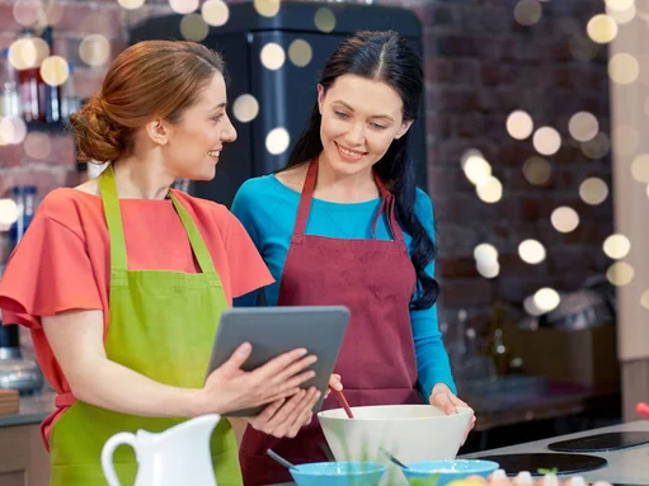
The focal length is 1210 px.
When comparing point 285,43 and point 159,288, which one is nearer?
point 159,288

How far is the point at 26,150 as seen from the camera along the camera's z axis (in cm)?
331

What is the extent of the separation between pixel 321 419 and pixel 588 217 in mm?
2978

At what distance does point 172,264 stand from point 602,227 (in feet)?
9.96

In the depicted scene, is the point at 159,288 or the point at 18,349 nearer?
the point at 159,288

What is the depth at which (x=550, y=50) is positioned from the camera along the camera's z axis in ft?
14.6

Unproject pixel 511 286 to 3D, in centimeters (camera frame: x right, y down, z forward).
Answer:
(67, 15, 433)

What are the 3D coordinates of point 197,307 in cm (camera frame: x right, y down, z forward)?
(-19, 10, 180)

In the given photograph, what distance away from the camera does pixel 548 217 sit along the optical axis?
14.6ft

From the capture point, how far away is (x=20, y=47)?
3273 millimetres

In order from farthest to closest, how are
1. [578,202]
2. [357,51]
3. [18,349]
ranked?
[578,202] → [18,349] → [357,51]

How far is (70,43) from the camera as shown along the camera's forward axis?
339 cm

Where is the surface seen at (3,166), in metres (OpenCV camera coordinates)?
(-0.87, -0.21, 3.27)

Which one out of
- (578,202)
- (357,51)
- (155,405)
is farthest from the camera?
(578,202)

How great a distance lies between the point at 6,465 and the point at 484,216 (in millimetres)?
2082

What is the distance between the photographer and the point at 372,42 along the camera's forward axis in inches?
87.1

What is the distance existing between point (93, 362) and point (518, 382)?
243 cm

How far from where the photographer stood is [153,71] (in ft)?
5.97

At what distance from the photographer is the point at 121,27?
11.4ft

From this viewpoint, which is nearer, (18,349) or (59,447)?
(59,447)

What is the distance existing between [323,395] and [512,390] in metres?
2.17

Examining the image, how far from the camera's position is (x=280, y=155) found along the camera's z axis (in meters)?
3.26

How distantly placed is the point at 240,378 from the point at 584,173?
3177 mm
